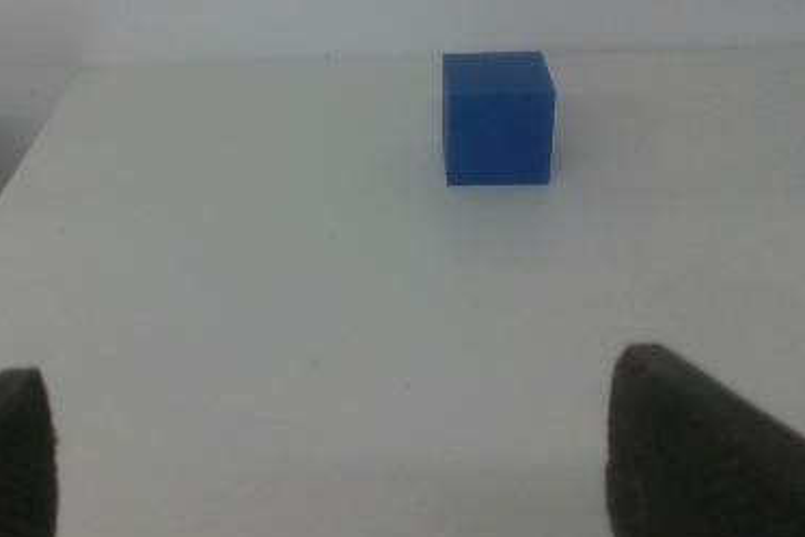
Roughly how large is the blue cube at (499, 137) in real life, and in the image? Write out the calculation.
Actual size ≈ 6.6 cm
Edges: (499, 52), (499, 184)
Apparent size = 184 - 52 = 132 px
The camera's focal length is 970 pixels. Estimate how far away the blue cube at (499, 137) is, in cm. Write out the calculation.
Depth = focal length * actual size / apparent size = 970 * 6.6 / 132 = 48.5 cm
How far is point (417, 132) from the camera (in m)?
0.54
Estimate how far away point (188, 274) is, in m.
0.43
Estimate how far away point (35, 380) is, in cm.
11.3
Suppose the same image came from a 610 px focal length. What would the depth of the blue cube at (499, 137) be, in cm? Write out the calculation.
Depth = focal length * actual size / apparent size = 610 * 6.6 / 132 = 30.5 cm
